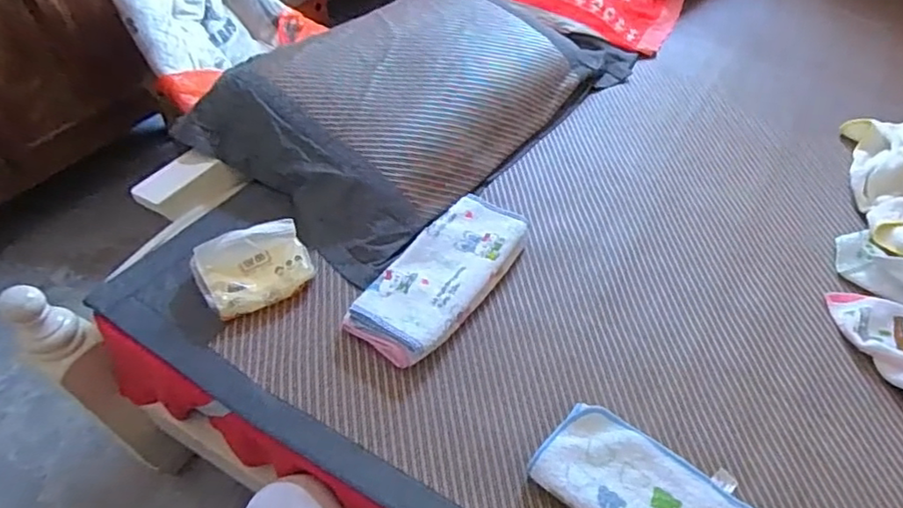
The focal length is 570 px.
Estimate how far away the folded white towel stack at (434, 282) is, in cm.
74.6
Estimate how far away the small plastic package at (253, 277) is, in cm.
70.6
